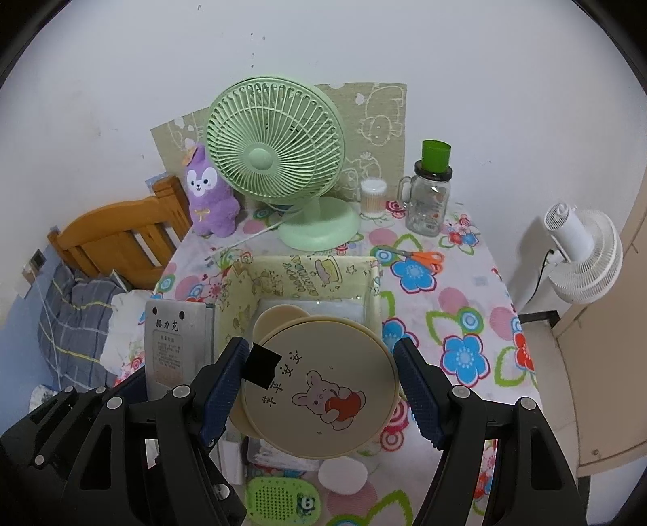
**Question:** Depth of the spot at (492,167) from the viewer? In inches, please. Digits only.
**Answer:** 18.4

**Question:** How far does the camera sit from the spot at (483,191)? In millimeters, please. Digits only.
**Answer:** 524

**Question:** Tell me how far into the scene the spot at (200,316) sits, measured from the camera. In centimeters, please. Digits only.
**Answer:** 10.9

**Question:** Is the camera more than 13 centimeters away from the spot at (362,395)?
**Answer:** Nope

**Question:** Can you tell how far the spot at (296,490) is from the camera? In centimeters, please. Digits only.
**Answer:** 20.9

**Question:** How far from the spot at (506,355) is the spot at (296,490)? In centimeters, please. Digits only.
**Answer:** 34.3

